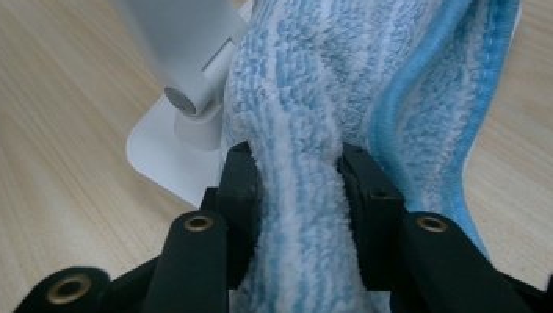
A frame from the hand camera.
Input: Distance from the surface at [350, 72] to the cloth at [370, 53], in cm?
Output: 0.8 centimetres
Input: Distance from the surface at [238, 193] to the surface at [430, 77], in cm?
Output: 6.7 centimetres
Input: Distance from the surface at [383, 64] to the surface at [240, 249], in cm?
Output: 6.4 centimetres
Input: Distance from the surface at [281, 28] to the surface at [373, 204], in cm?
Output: 5.4 centimetres
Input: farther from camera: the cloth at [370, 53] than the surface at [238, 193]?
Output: yep
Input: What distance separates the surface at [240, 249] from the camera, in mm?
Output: 72 millimetres
